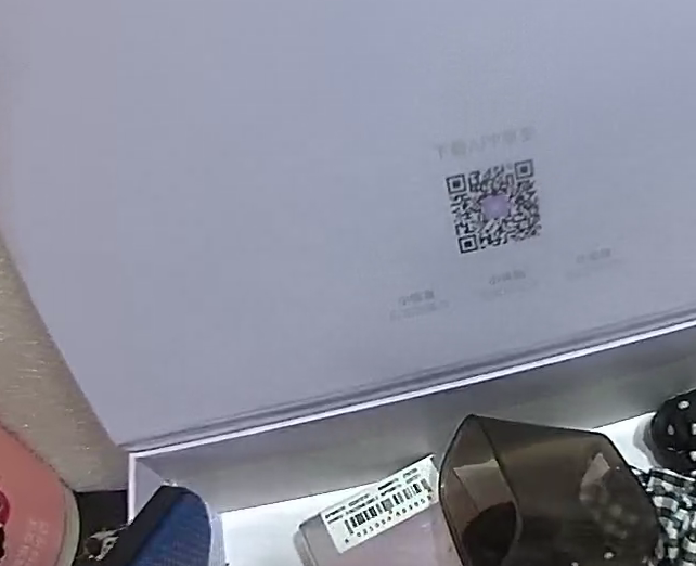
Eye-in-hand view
Q: Which is the far one, pixel (631, 400) or pixel (381, 86)?
A: pixel (631, 400)
Q: I want to know how far pixel (552, 42) is from the camera. Answer in cm.
A: 12.2 cm
Q: Work out which of pixel (53, 529) and pixel (528, 204) is closer to the camera.
A: pixel (528, 204)
Q: Tell me how far into the scene pixel (278, 396) sits, measured from the camera. Answer in cm.
A: 16.7 cm
Q: Tell me how far into the scene pixel (510, 215) sits, measured from the camera. Answer in cm.
A: 14.2 cm
Q: Can you measure pixel (528, 204) to pixel (552, 42)? Answer in cm.
A: 3.6 cm
Q: Please determine how far apart pixel (510, 215) and pixel (53, 529) are. Answer in cm.
A: 19.2 cm
